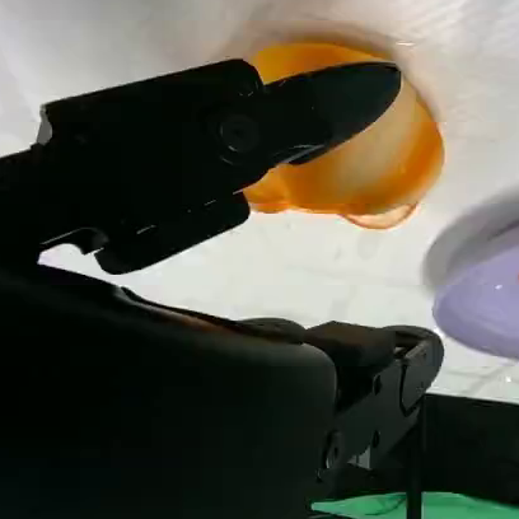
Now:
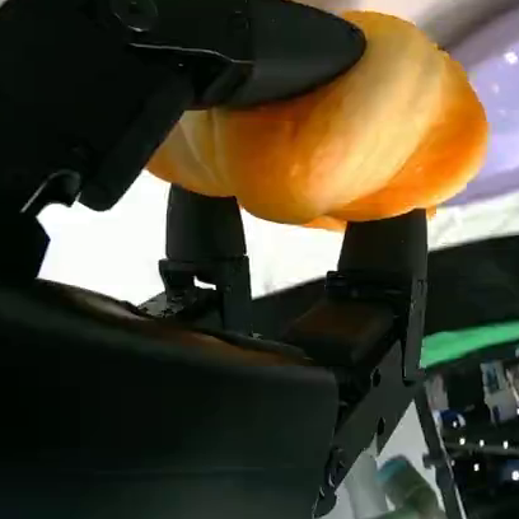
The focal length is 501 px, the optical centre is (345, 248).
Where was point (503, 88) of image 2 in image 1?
out of view
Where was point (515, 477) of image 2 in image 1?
out of view
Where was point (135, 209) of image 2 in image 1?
[231, 265]
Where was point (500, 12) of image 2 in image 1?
out of view
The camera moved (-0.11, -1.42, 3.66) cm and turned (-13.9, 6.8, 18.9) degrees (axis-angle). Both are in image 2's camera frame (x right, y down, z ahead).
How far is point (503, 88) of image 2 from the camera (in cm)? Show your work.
Same point in image 1: out of view, so can't triangulate
Estimated depth: about 26.5 cm
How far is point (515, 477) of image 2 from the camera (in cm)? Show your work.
Same point in image 1: out of view, so can't triangulate
Estimated depth: about 453.2 cm
